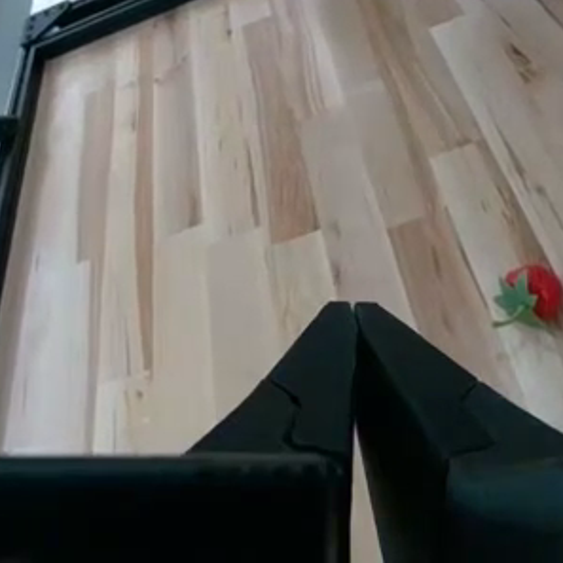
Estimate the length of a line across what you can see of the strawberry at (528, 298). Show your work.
Physical size ≈ 3.3 cm
Edge pixels: (528, 266), (528, 325)
Apparent size = 325 - 266 = 59 px
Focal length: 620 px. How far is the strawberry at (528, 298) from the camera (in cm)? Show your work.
Depth = focal length × physical size / apparent size = 620 × 3.3 / 59 = 34.7 cm
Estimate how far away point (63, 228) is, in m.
0.533
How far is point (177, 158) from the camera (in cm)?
54.0
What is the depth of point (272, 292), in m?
0.423
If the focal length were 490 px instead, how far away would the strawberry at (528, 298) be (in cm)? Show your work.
Depth = focal length × physical size / apparent size = 490 × 3.3 / 59 = 27.4 cm
